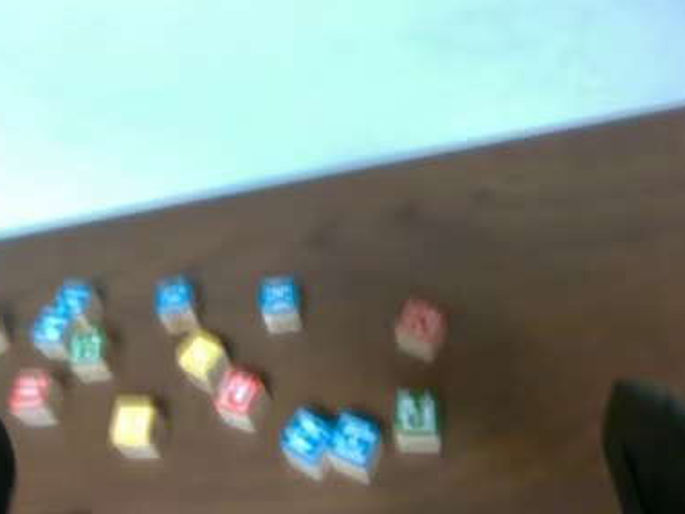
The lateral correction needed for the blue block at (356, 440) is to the right.
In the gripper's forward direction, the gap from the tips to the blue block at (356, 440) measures 244 millimeters.
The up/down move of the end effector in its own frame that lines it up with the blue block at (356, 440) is 235 millimeters down.
